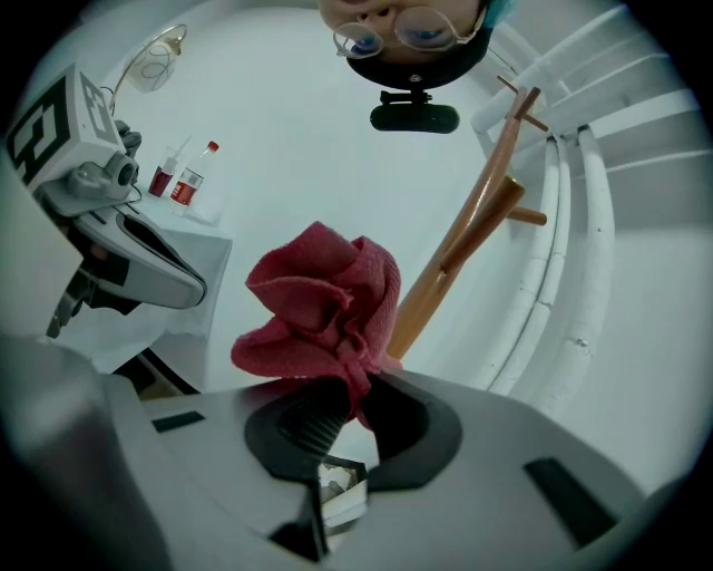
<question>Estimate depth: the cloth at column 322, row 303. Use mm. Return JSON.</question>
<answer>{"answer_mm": 100}</answer>
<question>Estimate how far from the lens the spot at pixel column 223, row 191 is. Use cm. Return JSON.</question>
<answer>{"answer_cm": 42.9}</answer>
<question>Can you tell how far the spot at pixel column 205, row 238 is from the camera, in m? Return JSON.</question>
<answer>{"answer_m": 0.376}</answer>
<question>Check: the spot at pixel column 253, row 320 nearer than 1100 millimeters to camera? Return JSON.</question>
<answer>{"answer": true}</answer>
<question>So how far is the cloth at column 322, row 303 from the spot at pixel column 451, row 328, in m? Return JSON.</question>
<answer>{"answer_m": 0.704}</answer>
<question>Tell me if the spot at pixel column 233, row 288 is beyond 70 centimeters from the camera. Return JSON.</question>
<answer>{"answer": false}</answer>
